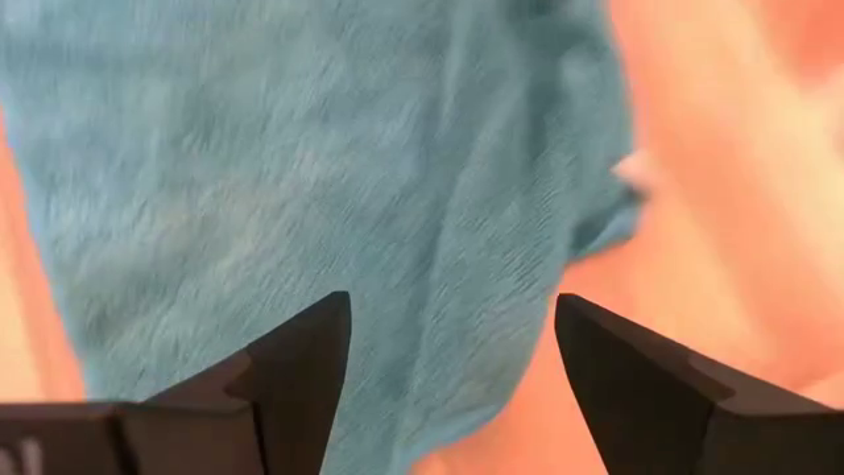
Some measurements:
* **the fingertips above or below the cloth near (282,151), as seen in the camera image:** below
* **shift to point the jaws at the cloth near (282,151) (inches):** 2.7 to the left, 1.1 up
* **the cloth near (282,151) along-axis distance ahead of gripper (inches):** 3.2
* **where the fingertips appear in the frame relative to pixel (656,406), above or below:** above
